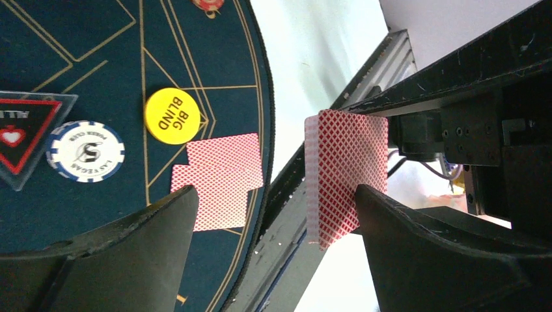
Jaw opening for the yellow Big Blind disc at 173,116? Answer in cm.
5.1 cm or so.
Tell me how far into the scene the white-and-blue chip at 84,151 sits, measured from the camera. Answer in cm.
Somewhere near 18.0 cm.
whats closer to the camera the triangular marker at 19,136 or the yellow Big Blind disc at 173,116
That would be the triangular marker.
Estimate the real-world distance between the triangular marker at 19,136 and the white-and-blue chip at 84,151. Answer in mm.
About 39 mm, straight-line.
